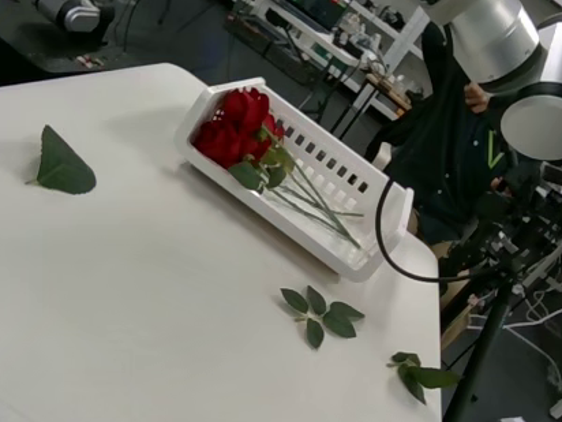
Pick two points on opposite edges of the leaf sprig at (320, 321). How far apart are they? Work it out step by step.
True size: about 9.7 cm
Opposite edges: (289, 306), (352, 337)
Size in the image = sqrt((352 - 289)^2 + (337 - 306)^2) = 70 px
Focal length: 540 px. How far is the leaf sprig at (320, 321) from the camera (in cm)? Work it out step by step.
Depth = focal length * true size / size in the image = 540 * 9.7 / 70 = 74.8 cm
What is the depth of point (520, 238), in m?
1.194
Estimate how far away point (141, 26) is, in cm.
364.4
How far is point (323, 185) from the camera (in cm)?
103.6
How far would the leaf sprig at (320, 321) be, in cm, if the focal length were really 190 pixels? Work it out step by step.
Depth = focal length * true size / size in the image = 190 * 9.7 / 70 = 26.3 cm
